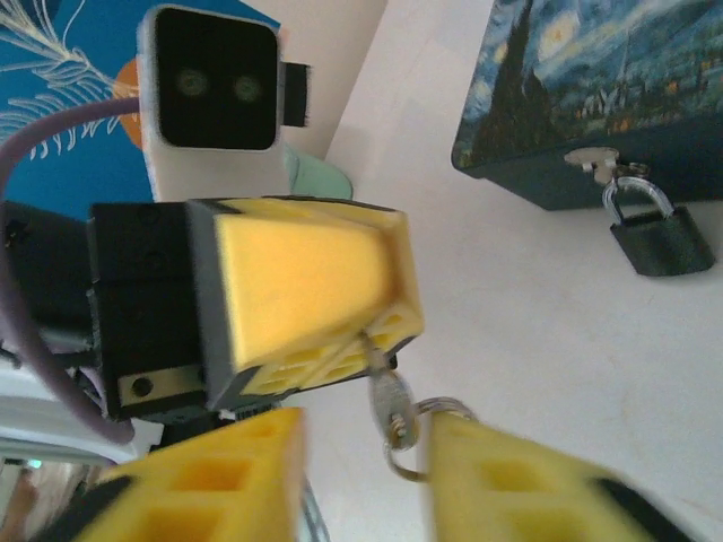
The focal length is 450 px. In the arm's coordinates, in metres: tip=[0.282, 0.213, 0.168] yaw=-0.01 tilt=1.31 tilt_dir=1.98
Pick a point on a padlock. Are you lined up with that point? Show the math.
Padlock: pixel (661, 241)
Going straight down, the gripper lands: right of the image
Gap right in the image ≈ 0.026 m, after correcting for the viewing angle (in raw pixels, the point is left of the landing spot)
Gap up in the image ≈ 0.092 m
Image right, in the arm's axes = (cos(yaw), sin(yaw)) = (cos(-0.01), sin(-0.01)) = (1.000, -0.010)
Image up, in the arm's axes = (-sin(yaw), cos(yaw)) = (0.010, 1.000)
Move = gap right × image right + gap up × image up = 0.026 × (1.000, -0.010) + 0.092 × (0.010, 1.000) = (0.027, 0.092) m
Goal = tip + move = (0.282, 0.213) + (0.027, 0.092) = (0.309, 0.305) m
Distance to move = √(0.027² + 0.092²) = 0.096 m
Lined up (within 0.02 m)? 0.096 ≥ 0.02, so no
